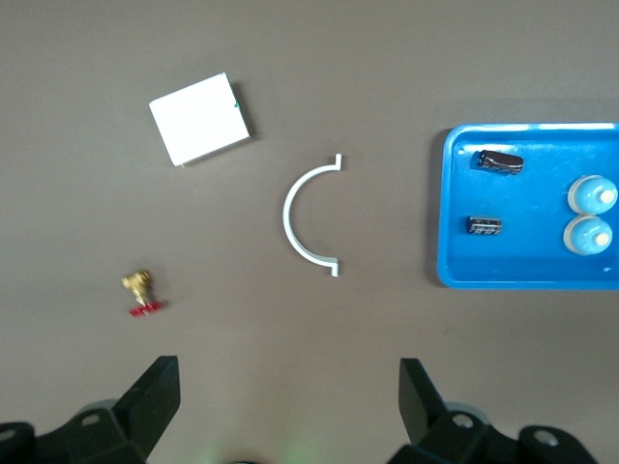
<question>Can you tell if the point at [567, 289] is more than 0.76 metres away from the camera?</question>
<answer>No</answer>
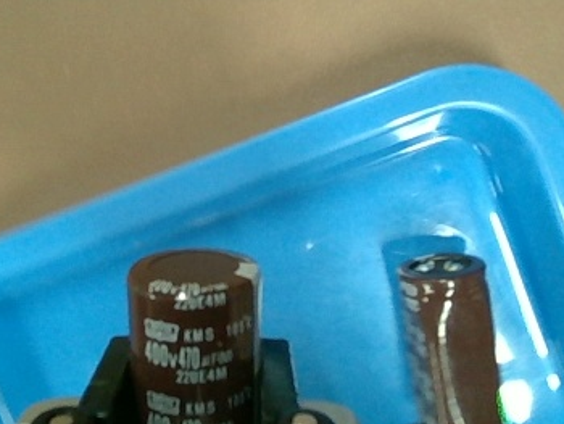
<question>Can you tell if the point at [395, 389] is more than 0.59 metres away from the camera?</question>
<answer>No</answer>
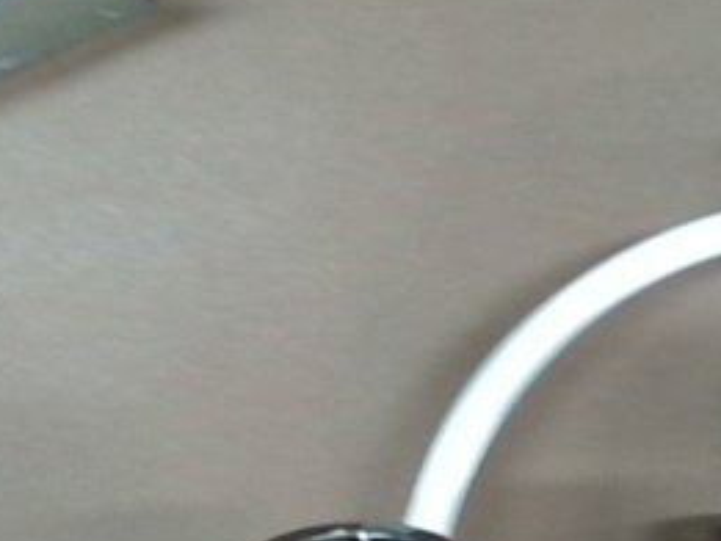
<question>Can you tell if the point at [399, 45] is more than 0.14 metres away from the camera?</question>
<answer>Yes</answer>
